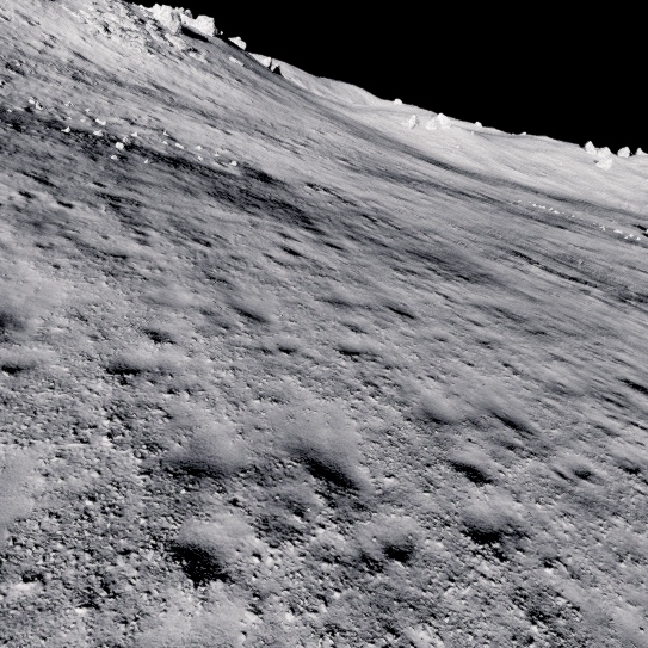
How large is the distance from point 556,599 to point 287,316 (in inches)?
260

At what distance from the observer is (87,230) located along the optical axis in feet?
32.2

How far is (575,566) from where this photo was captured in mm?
4880

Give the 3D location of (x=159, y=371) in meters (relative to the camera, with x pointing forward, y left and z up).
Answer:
(6.26, 2.62, -0.78)

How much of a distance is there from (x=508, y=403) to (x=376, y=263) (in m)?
6.72

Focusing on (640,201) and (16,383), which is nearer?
(16,383)

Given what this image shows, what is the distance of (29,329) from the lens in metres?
6.38

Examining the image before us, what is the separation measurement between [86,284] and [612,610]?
9.95 meters

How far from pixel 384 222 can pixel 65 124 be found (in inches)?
580

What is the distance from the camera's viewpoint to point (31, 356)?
592 cm

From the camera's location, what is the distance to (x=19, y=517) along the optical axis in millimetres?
4019

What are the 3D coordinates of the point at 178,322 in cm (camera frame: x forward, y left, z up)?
(749, 277, 1)

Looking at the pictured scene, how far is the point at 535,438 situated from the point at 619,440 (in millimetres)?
2244

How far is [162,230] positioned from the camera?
10911 millimetres

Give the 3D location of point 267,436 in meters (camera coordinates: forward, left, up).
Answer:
(5.63, 0.81, -1.66)

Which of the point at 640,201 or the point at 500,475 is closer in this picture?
the point at 500,475

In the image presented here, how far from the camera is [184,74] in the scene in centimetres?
3919

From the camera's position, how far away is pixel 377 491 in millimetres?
5220

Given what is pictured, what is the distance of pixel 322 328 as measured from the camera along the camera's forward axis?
8.55m

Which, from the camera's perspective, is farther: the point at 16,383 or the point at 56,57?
the point at 56,57

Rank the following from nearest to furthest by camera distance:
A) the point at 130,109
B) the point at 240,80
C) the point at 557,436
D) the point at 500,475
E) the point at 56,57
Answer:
the point at 500,475 < the point at 557,436 < the point at 130,109 < the point at 56,57 < the point at 240,80

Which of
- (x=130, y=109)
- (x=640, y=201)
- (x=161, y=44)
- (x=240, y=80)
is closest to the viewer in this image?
(x=130, y=109)

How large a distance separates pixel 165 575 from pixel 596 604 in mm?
5148
